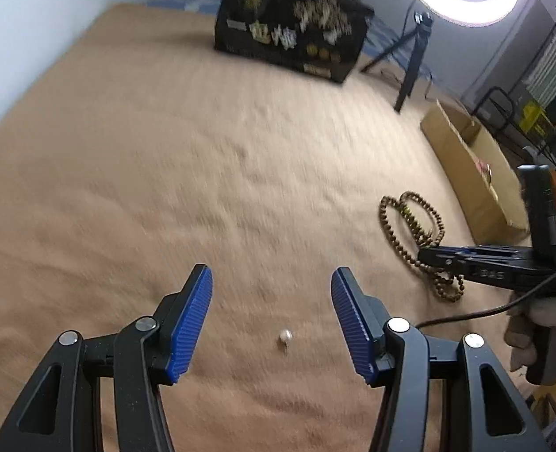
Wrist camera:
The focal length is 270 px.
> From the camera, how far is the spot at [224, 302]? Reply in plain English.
Looking through the camera, the spot at [224, 302] is about 0.191m away.
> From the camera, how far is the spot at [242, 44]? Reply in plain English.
Looking through the camera, the spot at [242, 44] is about 0.355m away.
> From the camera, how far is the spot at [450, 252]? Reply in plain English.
Looking through the camera, the spot at [450, 252] is about 0.231m away.
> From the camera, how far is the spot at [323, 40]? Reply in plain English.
Looking through the camera, the spot at [323, 40] is about 0.352m away.
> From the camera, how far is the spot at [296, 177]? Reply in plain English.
Looking through the camera, the spot at [296, 177] is about 0.270m away.
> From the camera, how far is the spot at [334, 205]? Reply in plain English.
Looking through the camera, the spot at [334, 205] is about 0.267m away.
